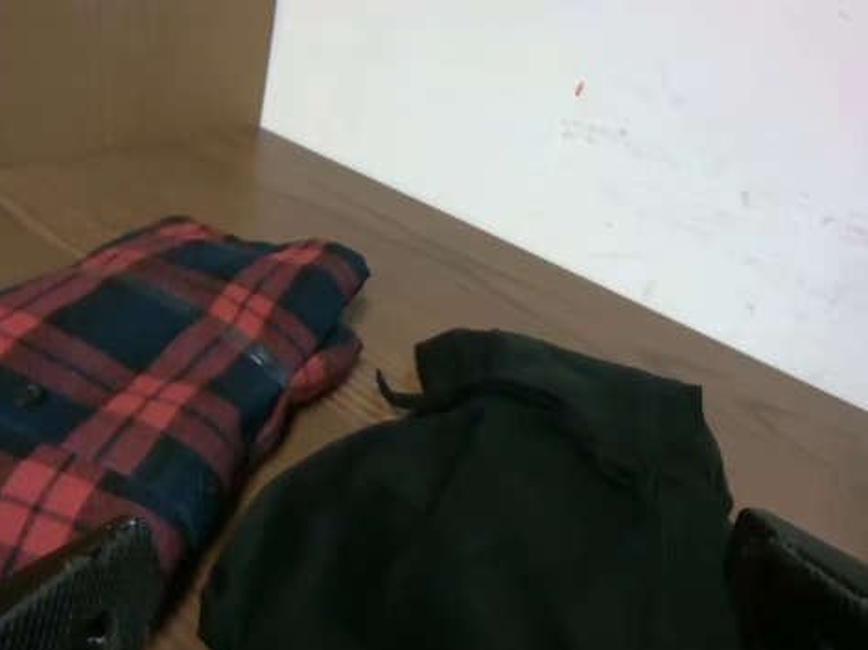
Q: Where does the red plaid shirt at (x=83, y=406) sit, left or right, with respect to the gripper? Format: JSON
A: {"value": "left"}
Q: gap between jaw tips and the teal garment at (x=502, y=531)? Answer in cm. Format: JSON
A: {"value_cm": 16.6}
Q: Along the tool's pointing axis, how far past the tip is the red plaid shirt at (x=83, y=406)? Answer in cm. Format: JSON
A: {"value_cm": 13.0}
